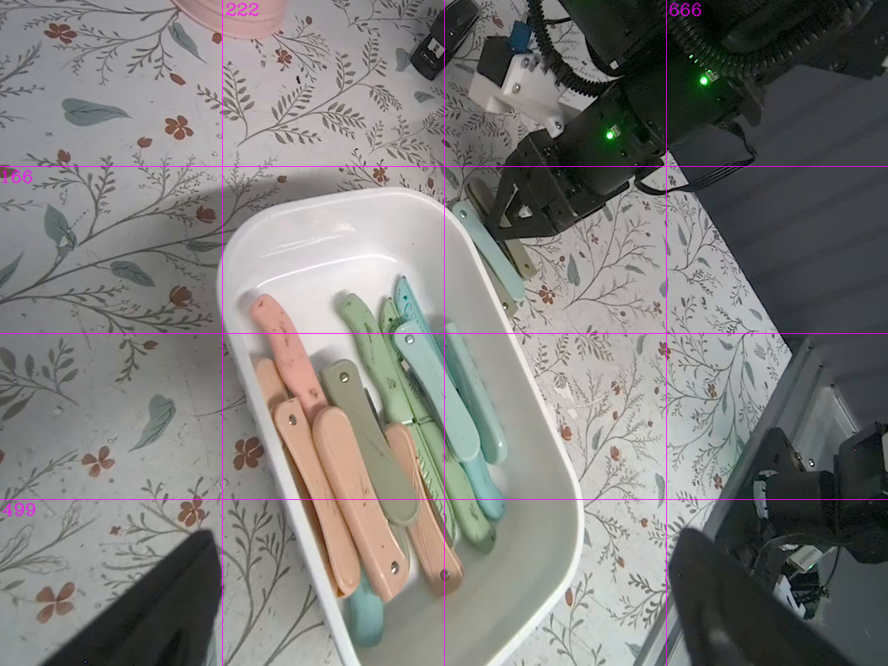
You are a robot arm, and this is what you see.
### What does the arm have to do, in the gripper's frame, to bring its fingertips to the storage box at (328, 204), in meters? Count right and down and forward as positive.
-0.068, -0.007, 0.204

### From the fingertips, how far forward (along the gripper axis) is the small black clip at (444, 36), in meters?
0.415

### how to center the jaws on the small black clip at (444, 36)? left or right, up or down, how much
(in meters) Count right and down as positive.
0.002, -0.093

